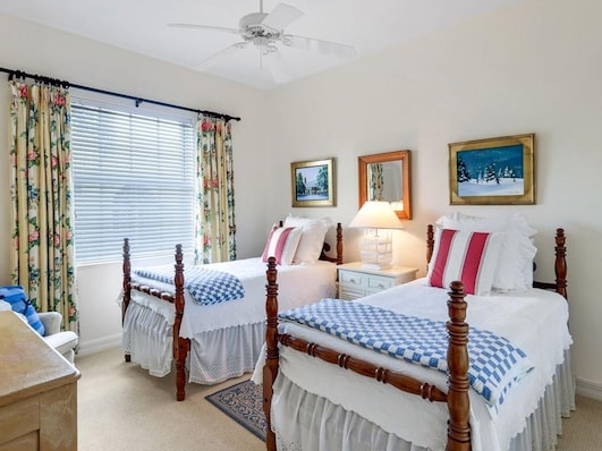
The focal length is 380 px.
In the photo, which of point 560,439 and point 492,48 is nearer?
point 560,439

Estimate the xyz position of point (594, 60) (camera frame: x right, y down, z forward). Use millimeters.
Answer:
(1974, -1112, 2655)

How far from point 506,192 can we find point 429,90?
1141 millimetres

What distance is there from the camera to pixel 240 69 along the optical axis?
4.18 m

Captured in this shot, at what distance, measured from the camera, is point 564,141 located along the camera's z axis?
2.77 meters

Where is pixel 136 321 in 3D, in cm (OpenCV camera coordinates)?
(-140, 81, 310)

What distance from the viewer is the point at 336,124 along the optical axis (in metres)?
4.18

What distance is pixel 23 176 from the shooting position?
2.91 metres

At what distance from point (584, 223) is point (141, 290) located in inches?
131

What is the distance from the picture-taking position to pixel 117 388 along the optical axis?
276 centimetres

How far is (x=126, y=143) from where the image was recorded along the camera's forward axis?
370 centimetres

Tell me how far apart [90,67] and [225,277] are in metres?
2.36

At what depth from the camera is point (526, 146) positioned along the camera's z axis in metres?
2.89

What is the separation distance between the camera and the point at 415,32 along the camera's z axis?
340cm

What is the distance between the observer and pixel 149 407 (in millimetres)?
2510

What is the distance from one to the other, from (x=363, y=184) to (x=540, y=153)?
156 cm

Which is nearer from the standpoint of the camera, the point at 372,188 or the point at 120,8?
the point at 120,8

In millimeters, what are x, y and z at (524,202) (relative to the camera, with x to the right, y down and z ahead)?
(1675, -174, 2922)

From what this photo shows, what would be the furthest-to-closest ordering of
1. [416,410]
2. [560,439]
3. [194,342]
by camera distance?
[194,342], [560,439], [416,410]

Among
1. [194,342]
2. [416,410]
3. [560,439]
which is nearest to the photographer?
[416,410]

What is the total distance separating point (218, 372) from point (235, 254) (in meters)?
1.81

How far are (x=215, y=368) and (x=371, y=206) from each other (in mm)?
1948
